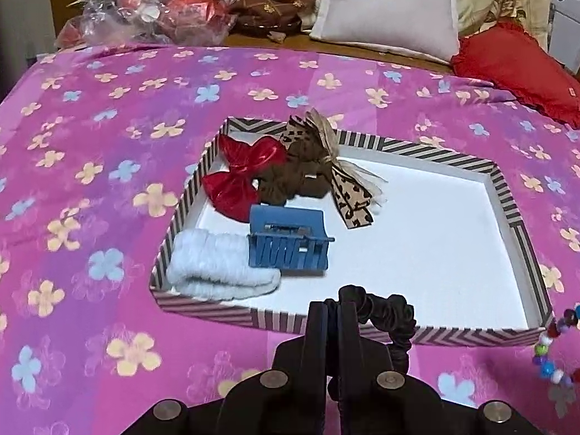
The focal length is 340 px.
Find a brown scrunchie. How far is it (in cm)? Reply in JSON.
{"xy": [304, 175], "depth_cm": 33.8}
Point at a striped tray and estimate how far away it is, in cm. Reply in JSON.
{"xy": [424, 157], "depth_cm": 39.1}
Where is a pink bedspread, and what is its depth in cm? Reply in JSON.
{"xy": [66, 220], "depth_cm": 27.8}
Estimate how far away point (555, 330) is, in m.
0.164
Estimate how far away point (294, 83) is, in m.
0.520
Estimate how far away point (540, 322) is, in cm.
26.1
